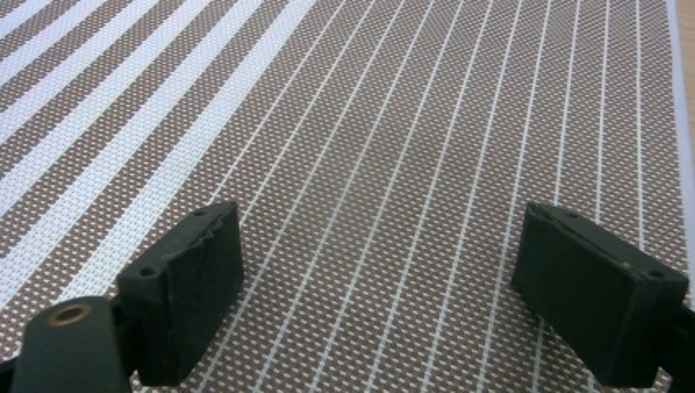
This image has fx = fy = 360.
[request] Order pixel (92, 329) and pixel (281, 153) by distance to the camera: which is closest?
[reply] pixel (92, 329)
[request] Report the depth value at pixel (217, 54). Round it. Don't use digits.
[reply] fifteen centimetres
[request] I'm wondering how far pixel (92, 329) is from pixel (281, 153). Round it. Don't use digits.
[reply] eight centimetres
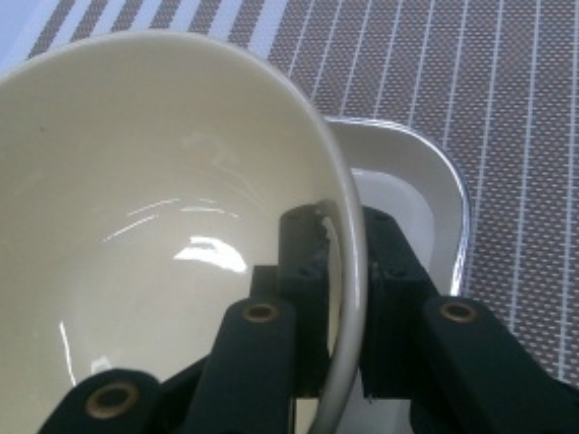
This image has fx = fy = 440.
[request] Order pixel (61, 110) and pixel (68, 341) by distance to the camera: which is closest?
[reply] pixel (61, 110)
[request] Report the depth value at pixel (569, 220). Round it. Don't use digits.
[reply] thirteen centimetres
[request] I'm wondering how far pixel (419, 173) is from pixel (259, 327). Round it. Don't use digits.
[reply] nine centimetres
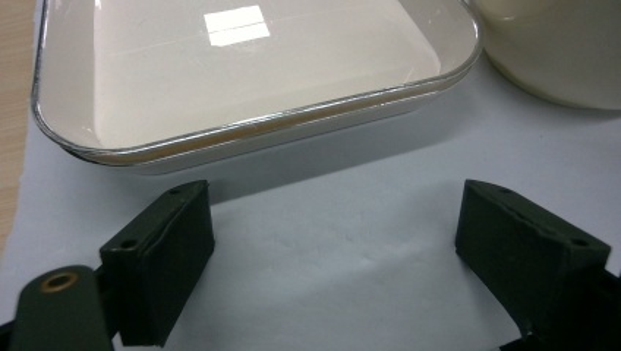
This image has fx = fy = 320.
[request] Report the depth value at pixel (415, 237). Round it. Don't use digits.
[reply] ten centimetres
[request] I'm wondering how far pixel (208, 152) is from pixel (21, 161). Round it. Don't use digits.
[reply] nine centimetres
